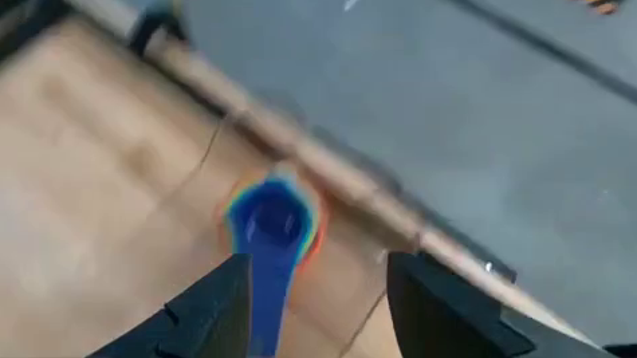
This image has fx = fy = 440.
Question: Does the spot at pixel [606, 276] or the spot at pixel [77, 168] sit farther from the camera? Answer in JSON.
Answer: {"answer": "spot at pixel [606, 276]"}

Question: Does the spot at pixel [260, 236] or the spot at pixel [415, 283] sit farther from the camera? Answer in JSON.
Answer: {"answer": "spot at pixel [260, 236]"}

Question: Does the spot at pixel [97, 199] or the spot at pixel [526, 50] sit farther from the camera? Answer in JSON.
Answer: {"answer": "spot at pixel [526, 50]"}

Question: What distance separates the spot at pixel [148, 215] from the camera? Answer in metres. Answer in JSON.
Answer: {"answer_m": 0.402}

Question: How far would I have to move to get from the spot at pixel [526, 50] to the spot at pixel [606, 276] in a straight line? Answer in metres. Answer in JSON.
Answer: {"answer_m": 0.762}

